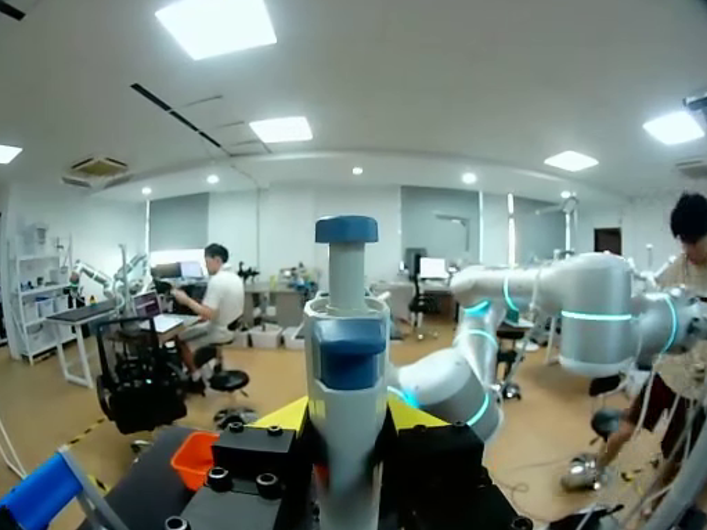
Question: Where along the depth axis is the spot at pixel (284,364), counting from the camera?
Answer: around 3.14 m

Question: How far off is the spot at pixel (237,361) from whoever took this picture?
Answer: around 3.16 m

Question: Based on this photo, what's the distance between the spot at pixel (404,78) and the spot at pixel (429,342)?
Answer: around 3.40 m

